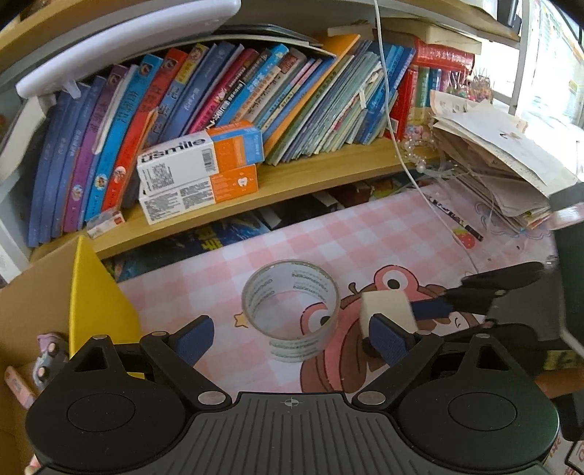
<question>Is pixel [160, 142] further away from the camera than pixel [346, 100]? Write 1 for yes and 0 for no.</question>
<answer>0</answer>
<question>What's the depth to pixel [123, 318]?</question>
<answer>209 mm.</answer>
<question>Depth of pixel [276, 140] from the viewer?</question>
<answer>351 mm.</answer>
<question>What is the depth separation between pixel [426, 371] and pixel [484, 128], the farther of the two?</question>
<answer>237 mm.</answer>
